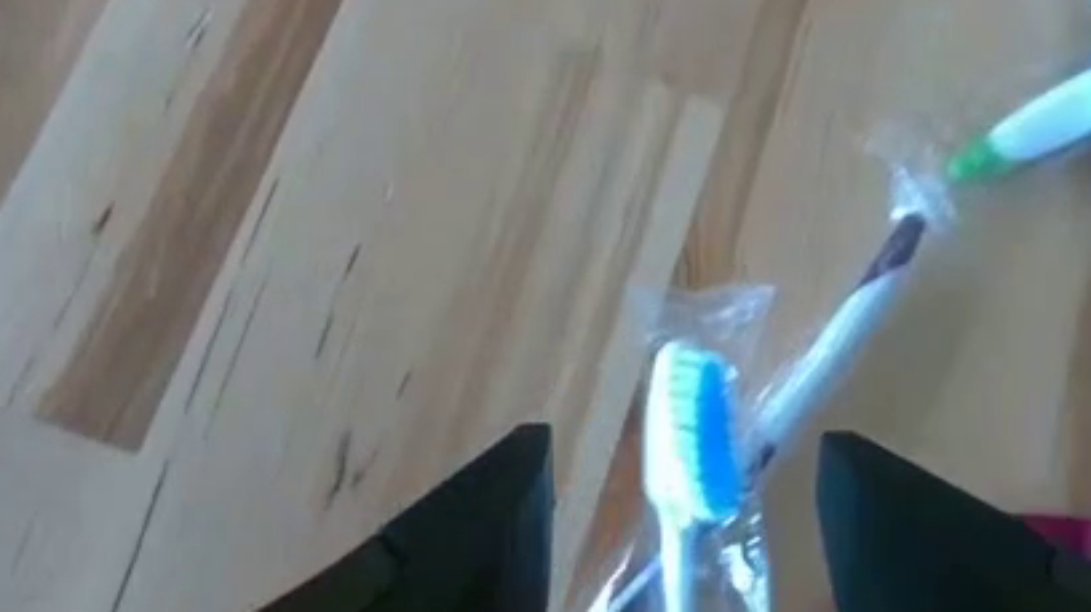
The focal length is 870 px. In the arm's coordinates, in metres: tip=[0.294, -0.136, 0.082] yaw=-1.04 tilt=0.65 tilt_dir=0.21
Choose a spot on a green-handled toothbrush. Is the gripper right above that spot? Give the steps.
Green-handled toothbrush: pixel (1062, 118)
Going straight down, the gripper lands at: (570, 511)
Error right in the picture ~ 0.117 m
Error up in the picture ~ 0.093 m
Picture right, in the arm's axes = (cos(yaw), sin(yaw)) = (cos(-1.04), sin(-1.04)) = (0.506, -0.862)
Picture up, in the arm's axes = (-sin(yaw), cos(yaw)) = (0.862, 0.506)
Move = error right * picture right + error up * picture up = 0.117 * (0.506, -0.862) + 0.093 * (0.862, 0.506) = (0.139, -0.054) m
Target = tip + move = (0.294, -0.136) + (0.139, -0.054) = (0.433, -0.190) m
Length of the move = sqrt(0.139**2 + (-0.054)**2) = 0.149 m
Lined up (within 0.02 m)? 0.149 >= 0.02, so no
